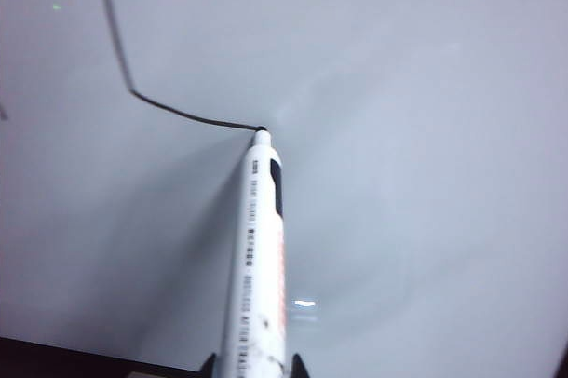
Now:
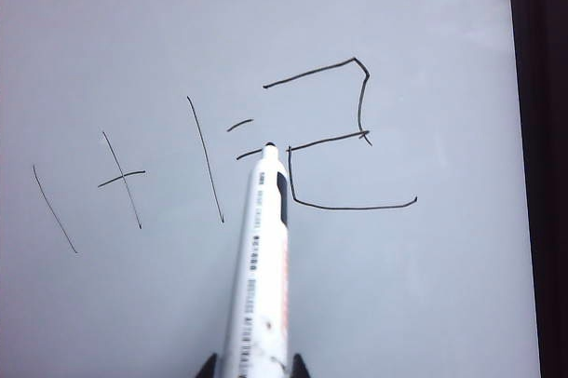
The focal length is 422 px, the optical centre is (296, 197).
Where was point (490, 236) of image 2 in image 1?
[529, 222]
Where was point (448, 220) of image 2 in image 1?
[448, 180]
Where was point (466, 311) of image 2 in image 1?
[443, 330]
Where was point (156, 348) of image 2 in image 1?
out of view
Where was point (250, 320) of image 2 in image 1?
moved
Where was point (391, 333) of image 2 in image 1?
[311, 337]
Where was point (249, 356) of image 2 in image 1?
moved
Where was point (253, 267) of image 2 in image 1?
moved
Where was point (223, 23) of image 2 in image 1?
out of view
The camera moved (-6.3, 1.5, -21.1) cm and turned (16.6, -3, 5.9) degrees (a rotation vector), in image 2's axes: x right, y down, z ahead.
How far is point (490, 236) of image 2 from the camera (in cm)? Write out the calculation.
In image 1: (529, 222)
Lens distortion: small
With the camera's turn undone = (529, 222) rotated by (-16.6, 3, -5.9) degrees = (581, 325)
Parallax in x = 581 − 490 = 91 px
Pixels from centre = 581 − 296 = 285 px
Depth = (focal length × move right − pixels from centre × move ahead) ÷ parallax = (422 × (-6.3) − 285 × (-21.1)) ÷ 91 = (-2658.6 − (-6013.5)) ÷ 91 = 3354.9 ÷ 91 = 36.9 cm
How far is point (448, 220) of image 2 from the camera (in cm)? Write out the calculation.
In image 1: (448, 180)
Lens distortion: small
With the camera's turn undone = (448, 180) rotated by (-16.6, 3, -5.9) degrees = (482, 287)
Parallax in y = 287 − 220 = 67 px
Pixels from centre = 287 − 197 = 90 px
Depth = (focal length × move down − pixels from centre × move ahead) ÷ parallax = (422 × 1.5 − 90 × (-21.1)) ÷ 67 = (633 − (-1899)) ÷ 67 = 2532 ÷ 67 = 37.8 cm
